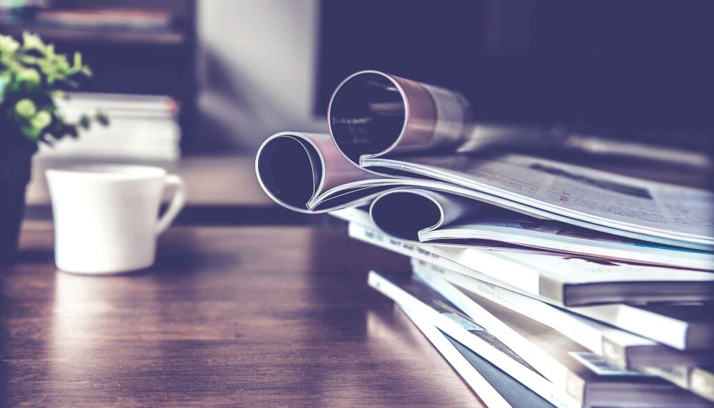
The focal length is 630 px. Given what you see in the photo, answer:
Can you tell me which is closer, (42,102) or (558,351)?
(558,351)

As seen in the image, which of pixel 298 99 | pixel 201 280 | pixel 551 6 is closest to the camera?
pixel 201 280

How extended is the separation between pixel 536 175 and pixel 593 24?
3.55 feet

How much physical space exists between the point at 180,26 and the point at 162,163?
0.43 meters

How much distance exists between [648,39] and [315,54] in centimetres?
79

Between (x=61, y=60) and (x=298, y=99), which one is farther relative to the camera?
(x=298, y=99)

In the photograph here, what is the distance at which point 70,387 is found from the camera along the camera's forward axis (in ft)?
1.08

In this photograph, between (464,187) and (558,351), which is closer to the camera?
(558,351)

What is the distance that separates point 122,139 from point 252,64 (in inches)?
21.2

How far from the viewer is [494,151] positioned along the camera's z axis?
73cm

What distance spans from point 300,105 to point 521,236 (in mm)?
1687

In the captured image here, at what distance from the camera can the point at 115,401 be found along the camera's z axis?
1.03 feet

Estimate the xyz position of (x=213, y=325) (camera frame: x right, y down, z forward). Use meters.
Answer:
(-0.10, 0.09, 0.44)

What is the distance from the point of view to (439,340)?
0.40 meters

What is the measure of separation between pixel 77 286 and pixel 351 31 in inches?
46.0

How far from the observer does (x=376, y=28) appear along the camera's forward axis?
1.51 metres

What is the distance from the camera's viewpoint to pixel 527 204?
1.21ft

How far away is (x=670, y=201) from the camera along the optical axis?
1.93ft

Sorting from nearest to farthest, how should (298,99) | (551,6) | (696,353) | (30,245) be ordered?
(696,353)
(30,245)
(551,6)
(298,99)

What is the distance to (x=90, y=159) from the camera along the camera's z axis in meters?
1.52

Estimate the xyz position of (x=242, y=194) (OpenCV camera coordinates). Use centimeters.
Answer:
(-20, -2, 108)

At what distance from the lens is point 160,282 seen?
55cm

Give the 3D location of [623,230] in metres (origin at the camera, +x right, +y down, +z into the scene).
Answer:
(0.16, 0.02, 0.37)
